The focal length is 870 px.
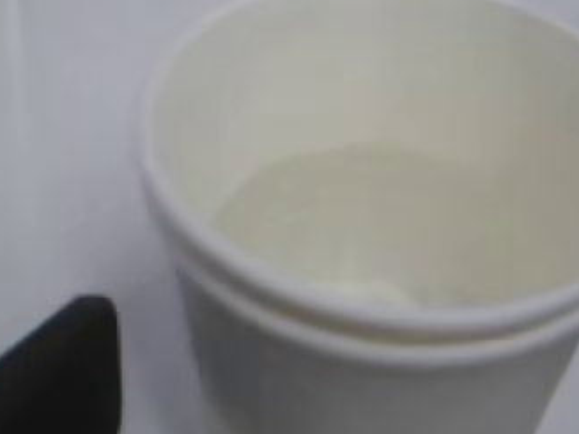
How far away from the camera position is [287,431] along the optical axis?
0.359 ft

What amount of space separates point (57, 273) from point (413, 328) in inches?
5.23

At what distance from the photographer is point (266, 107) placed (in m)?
0.148

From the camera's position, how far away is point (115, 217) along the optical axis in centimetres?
22.1

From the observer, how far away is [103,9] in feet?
0.976

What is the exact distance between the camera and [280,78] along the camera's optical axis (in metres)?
0.146

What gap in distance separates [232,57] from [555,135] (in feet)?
0.184

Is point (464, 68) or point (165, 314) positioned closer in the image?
point (464, 68)

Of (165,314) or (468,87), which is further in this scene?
(165,314)

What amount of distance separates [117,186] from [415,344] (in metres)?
0.150

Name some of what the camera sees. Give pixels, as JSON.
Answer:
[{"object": "cup", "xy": [397, 247]}]

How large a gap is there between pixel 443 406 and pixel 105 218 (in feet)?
0.449

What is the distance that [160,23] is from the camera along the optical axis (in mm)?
292

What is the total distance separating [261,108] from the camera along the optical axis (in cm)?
14.8

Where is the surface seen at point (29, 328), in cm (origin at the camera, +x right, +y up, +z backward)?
(-5.4, -2.3, -19.5)

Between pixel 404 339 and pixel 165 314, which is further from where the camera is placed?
pixel 165 314

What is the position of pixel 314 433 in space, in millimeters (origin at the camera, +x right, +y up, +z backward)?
(3, -25, -107)

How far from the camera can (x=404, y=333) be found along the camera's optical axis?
0.091 meters
